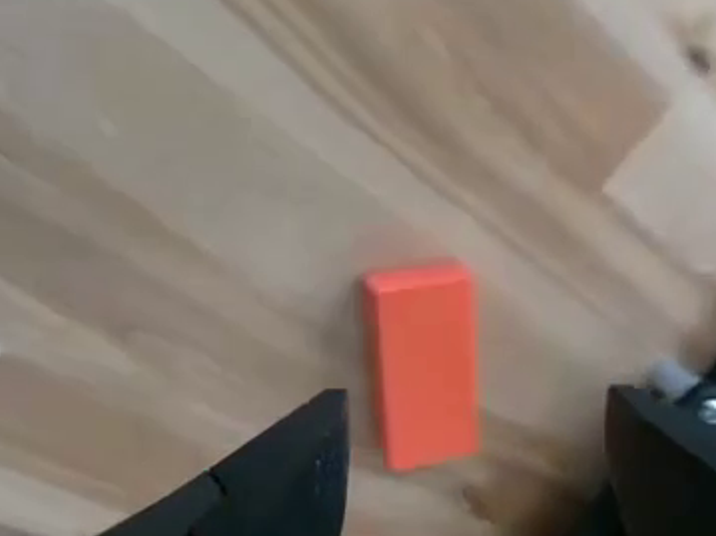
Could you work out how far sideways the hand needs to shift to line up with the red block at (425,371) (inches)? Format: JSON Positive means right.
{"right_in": -0.4}
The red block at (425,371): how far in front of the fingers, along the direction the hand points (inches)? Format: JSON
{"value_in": 3.1}
